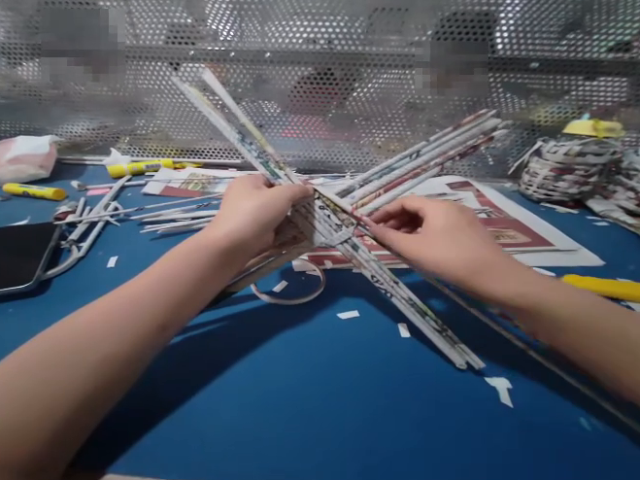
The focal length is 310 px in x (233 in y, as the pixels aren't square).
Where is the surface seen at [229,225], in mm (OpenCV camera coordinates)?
(-63, -13, 213)

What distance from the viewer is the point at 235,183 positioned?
249 millimetres

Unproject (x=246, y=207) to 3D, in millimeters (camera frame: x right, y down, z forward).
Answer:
(-54, -31, 220)

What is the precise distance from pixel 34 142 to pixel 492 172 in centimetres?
94.3

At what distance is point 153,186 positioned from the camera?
1.746 feet

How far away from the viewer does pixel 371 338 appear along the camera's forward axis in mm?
310

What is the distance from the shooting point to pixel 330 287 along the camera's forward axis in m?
0.365

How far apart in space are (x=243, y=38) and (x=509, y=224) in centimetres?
424.1

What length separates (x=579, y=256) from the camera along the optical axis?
0.469 m

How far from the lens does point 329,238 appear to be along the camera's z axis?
277 millimetres

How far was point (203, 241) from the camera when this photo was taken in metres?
0.207

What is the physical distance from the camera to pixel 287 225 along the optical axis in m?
0.280

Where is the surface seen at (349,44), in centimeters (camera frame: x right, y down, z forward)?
(37.3, -340.5, 390.8)

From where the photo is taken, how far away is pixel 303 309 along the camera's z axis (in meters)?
0.334
